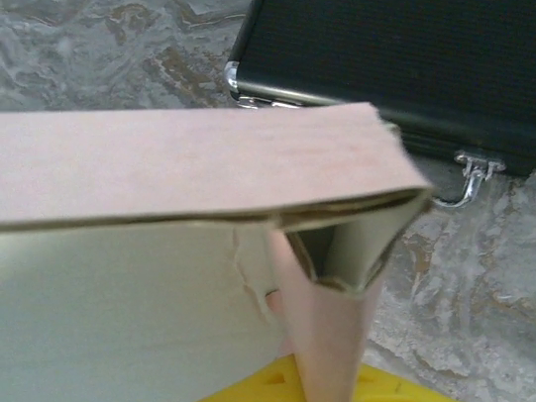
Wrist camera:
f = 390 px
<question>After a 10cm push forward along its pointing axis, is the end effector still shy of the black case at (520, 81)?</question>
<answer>yep</answer>
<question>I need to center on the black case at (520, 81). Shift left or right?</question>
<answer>My answer: right.</answer>
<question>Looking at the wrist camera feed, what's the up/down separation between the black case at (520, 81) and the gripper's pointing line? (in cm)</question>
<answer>Nudge it 5.4cm up.</answer>
